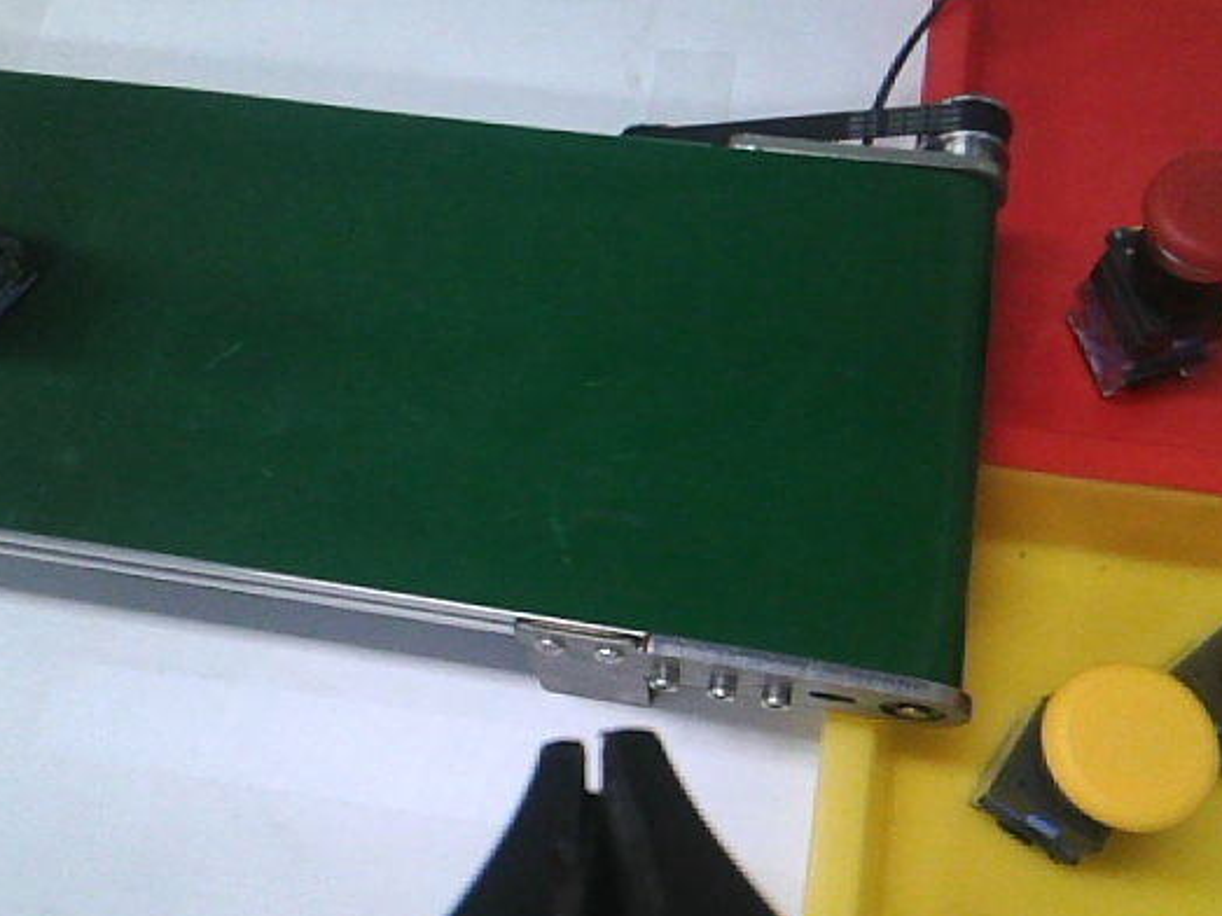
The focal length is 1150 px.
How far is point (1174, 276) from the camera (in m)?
0.32
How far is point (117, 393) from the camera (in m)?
0.32
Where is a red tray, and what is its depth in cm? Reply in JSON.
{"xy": [1120, 73], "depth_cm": 41.7}
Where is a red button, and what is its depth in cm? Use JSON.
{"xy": [1218, 211], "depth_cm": 30.9}
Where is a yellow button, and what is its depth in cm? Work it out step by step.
Pixel: (1129, 744)
Opposite edges: (1043, 747), (1218, 747)
Size in the image = 1218 − 1043 = 175 px
Real size ≈ 3.8 cm
Distance = focal length × real size ÷ size in the image = 1150 × 3.8 ÷ 175 = 25.0 cm
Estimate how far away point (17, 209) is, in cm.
34.8
